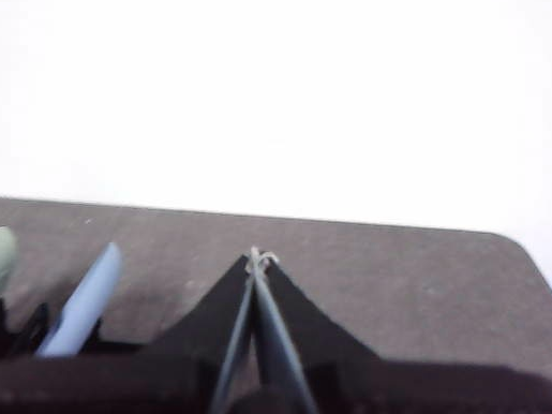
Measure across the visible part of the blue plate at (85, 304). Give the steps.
True size ≈ 3.2 cm
Edge pixels: (71, 296), (101, 314)
Apparent size = √((101 - 71)² + (314 - 296)²) = 35 px
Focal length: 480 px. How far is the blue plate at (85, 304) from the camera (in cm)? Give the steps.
Depth = focal length × true size / apparent size = 480 × 3.2 / 35 = 43.9 cm
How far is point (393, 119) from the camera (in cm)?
75.6
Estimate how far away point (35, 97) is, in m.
0.788
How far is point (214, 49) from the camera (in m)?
0.730
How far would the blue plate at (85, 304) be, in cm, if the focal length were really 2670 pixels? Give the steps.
Depth = focal length × true size / apparent size = 2670 × 3.2 / 35 = 244.1 cm
